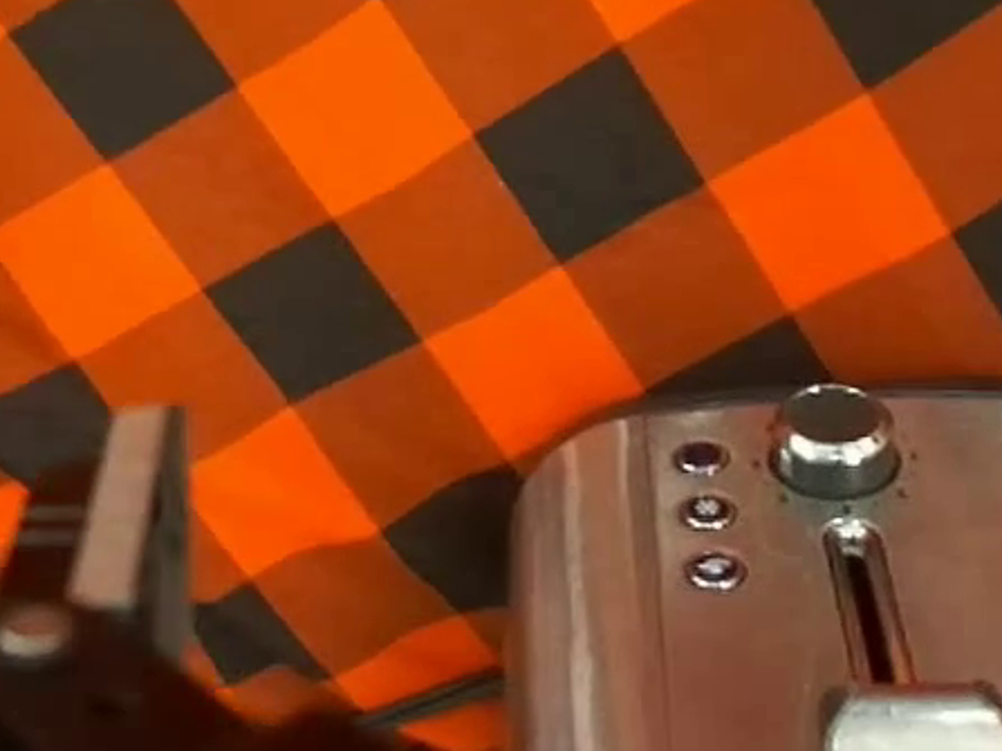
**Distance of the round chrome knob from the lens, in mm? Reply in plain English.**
Relative to the camera, the round chrome knob sits at a depth of 357 mm.

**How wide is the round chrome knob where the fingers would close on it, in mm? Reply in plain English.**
To fit around the round chrome knob, the fingers should spread 25 mm.

